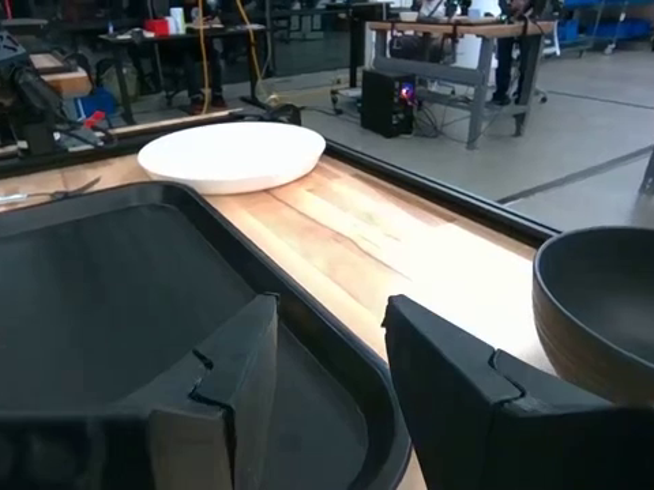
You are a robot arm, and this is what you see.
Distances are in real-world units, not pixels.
The direct distance between pixel (405, 56) and pixel (605, 357) works out to 13.2 ft.
Of pixel (320, 199) and pixel (450, 117), the one with the larger depth is pixel (450, 117).
The range from the camera to pixel (405, 56) is 12.5 ft.
Taking depth into account, pixel (218, 74) and pixel (450, 117) are 7.3 ft apart.
The actual distance between pixel (320, 199) and pixel (111, 42) is close to 12.6 ft.
Of pixel (111, 42) and pixel (427, 247), the one nearer the lens is pixel (427, 247).
In camera coordinates, pixel (218, 74) has a depth of 14.0 ft.
